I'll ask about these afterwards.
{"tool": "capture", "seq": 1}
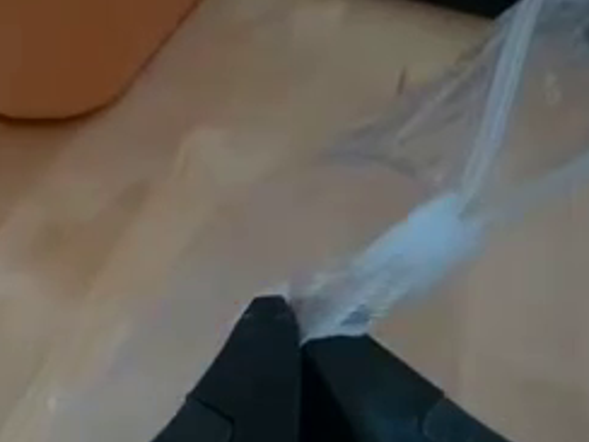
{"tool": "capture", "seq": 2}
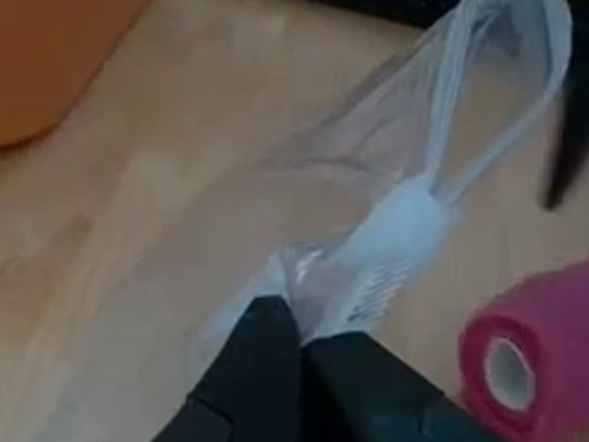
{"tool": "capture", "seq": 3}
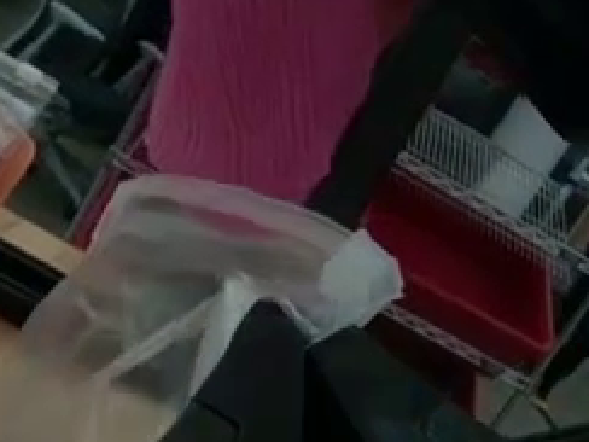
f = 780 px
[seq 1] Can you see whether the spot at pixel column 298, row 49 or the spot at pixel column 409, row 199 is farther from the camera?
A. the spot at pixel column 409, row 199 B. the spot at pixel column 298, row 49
B
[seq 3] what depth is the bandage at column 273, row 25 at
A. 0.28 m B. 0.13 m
B
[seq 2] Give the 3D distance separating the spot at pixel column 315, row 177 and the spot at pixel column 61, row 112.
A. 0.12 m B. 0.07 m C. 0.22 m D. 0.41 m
A
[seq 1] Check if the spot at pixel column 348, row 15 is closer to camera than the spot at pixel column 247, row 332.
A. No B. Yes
A
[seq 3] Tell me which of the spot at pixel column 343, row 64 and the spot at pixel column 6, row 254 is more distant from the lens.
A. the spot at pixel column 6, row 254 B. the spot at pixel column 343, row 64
A
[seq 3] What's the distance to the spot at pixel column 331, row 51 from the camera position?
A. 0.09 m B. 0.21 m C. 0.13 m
C
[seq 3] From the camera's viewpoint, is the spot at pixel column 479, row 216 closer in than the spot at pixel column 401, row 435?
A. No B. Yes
A
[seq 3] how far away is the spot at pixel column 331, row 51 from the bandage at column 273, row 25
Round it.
0.01 m
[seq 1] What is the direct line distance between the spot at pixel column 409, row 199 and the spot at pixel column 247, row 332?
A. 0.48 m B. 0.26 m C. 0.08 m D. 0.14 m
B
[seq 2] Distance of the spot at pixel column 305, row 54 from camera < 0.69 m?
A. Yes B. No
A
